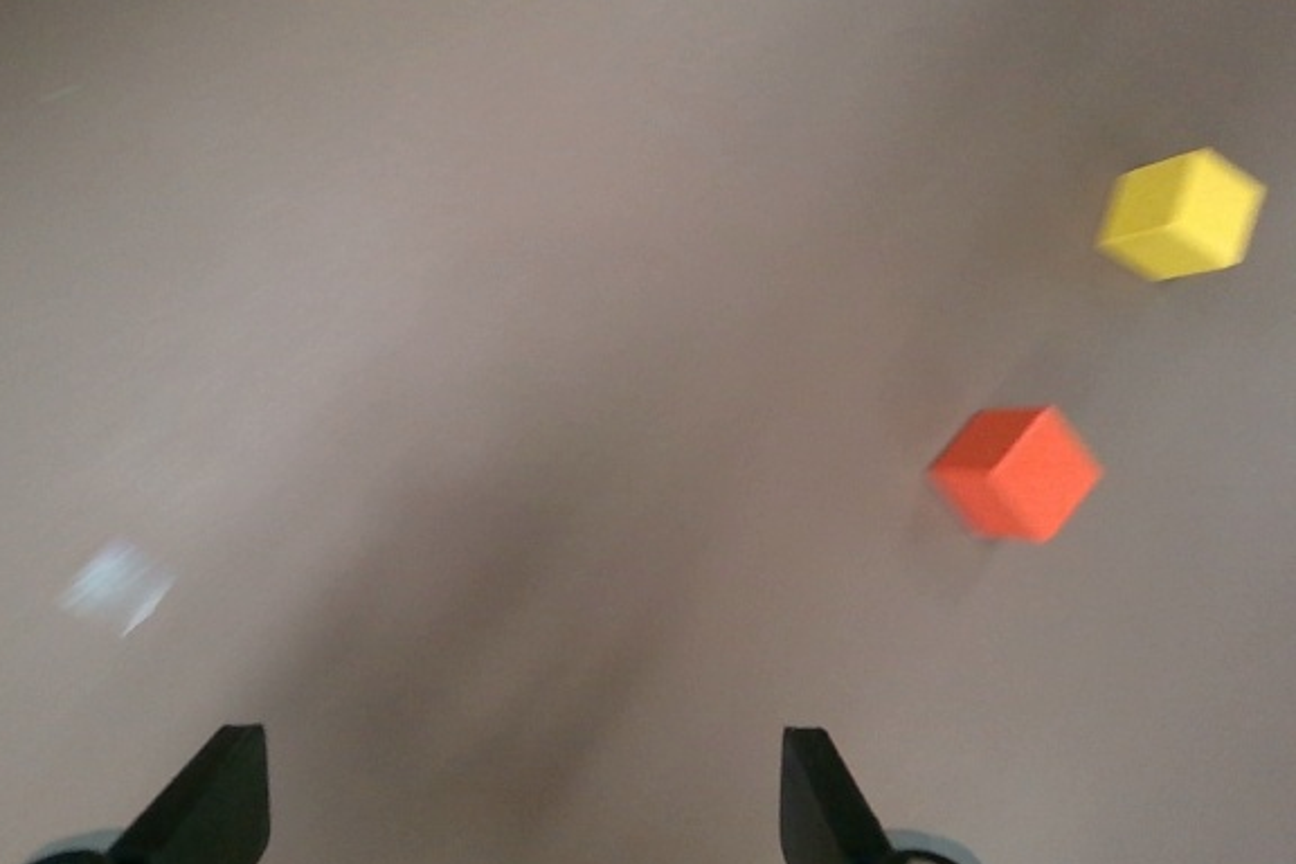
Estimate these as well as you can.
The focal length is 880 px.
Edge to edge, the block @ 1018,469 spans 74 millimetres.
The camera is separated from the block @ 1018,469 by 432 millimetres.
